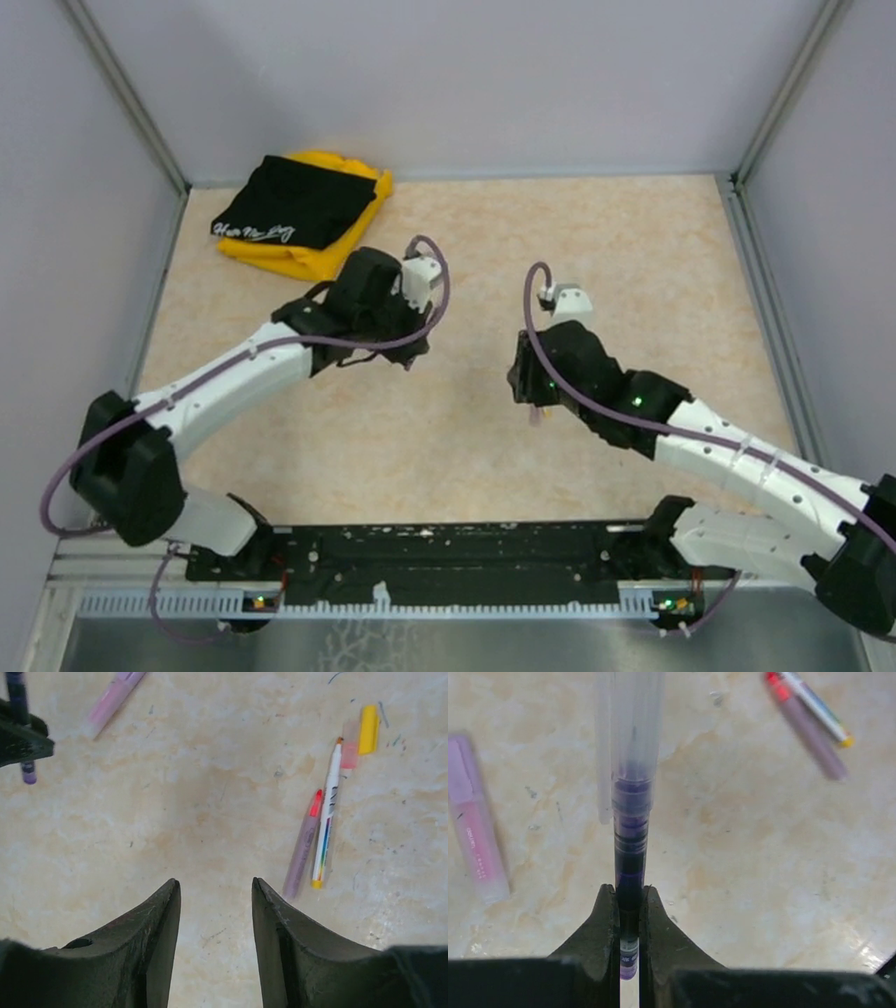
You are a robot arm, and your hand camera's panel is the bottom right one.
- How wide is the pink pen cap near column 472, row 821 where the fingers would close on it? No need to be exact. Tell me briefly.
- Roughly 24 millimetres.
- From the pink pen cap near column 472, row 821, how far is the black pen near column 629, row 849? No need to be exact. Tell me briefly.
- approx 178 millimetres
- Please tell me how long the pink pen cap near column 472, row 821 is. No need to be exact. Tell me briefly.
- Around 120 millimetres, longest side.
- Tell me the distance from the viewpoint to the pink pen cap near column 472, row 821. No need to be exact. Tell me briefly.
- I'd say 244 millimetres.
